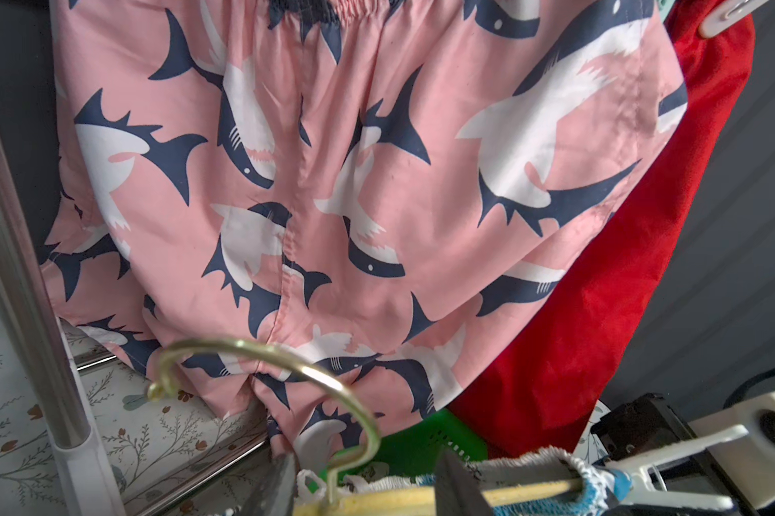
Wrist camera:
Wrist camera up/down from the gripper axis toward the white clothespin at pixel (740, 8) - Up.
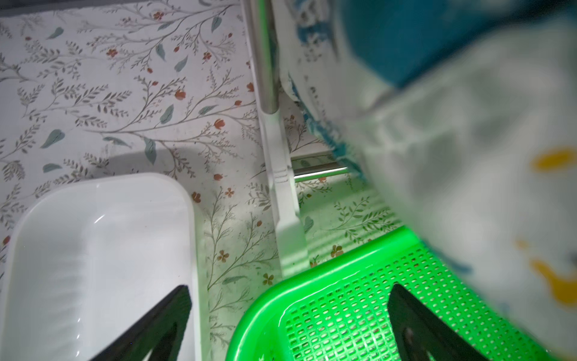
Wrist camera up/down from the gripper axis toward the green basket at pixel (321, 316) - Down.
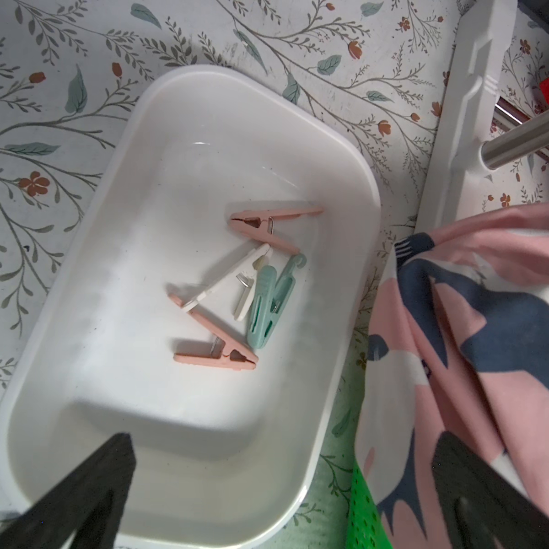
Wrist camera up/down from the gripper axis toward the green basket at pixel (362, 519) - Down.
